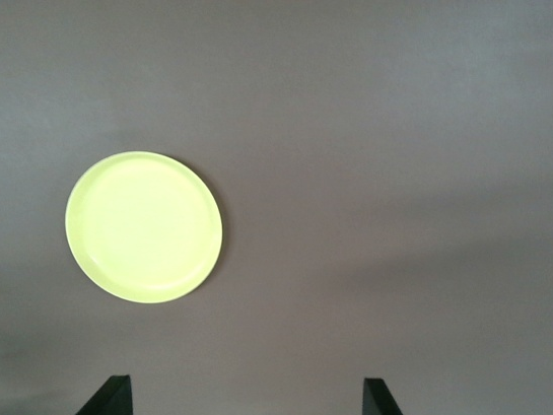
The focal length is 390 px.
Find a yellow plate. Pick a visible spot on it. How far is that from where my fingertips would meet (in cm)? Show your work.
Where the fingertips would meet: pixel (251, 388), depth: about 16.4 cm
Yellow plate: pixel (145, 228), depth: about 48.3 cm
Forward = object depth - fingertip depth = 48.3 - 16.4 = 31.9 cm
Right of the fingertips: about -15.2 cm
Down from the fingertips: about -8.0 cm
Distance = sqrt(forward^2 + right^2 + down^2) = sqrt(31.9^2 + (-15.2)^2 + (-8.0)^2) = 36.2 cm
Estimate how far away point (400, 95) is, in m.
0.459
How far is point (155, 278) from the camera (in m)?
0.498
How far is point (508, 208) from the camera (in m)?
0.496
